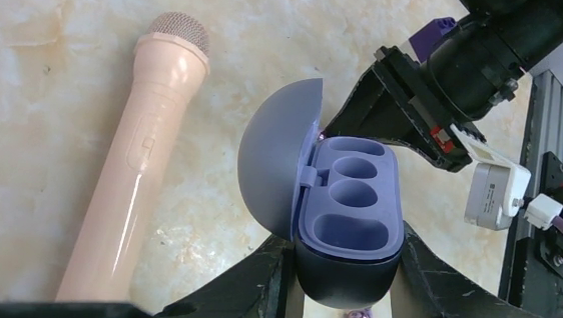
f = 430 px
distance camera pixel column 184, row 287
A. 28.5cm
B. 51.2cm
A
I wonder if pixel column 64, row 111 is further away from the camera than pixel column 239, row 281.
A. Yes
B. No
A
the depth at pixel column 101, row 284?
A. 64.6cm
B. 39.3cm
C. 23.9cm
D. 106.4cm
C
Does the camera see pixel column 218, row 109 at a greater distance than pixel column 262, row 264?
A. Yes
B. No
A
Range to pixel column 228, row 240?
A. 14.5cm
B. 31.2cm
B
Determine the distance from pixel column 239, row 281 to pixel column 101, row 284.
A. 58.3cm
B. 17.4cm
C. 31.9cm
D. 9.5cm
B
